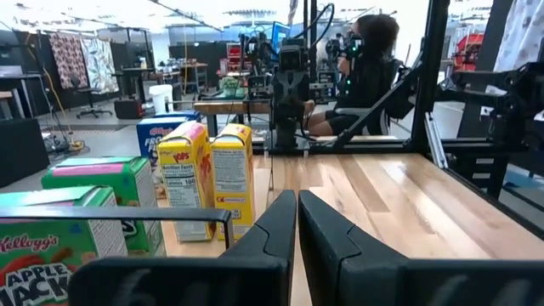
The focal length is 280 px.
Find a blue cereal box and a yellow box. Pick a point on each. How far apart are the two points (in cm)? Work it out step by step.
Blue cereal box: pixel (154, 127), depth: about 41.0 cm
Yellow box: pixel (231, 144), depth: about 30.6 cm
Difference across the image: about 13.5 cm
Depth difference = 41.0 - 30.6 = 10.4 cm
Distance = sqrt(difference across the image^2 + depth difference^2) = sqrt(13.5^2 + 10.4^2) = 17.0 cm
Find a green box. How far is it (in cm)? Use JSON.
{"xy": [48, 246], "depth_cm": 17.1}
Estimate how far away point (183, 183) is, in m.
0.305
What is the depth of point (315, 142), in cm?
79.3
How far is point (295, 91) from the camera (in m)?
0.561
